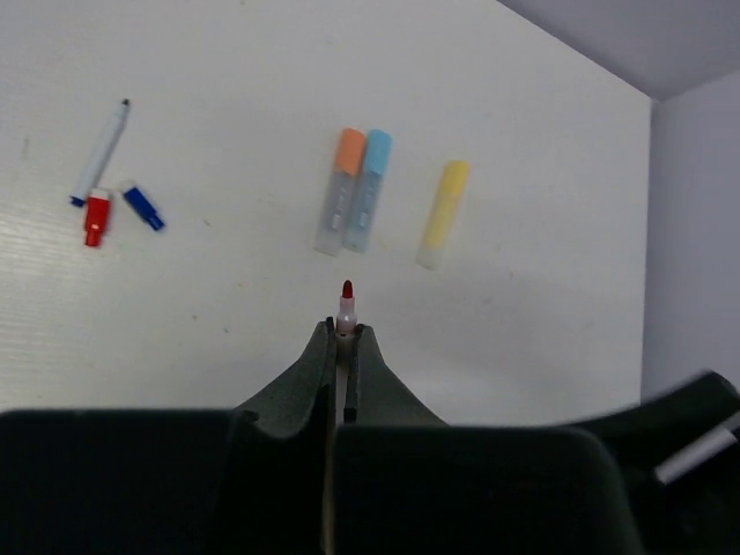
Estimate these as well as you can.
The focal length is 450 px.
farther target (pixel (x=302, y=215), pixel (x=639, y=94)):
pixel (x=639, y=94)
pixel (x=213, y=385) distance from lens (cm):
35.7
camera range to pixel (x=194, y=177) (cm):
35.7
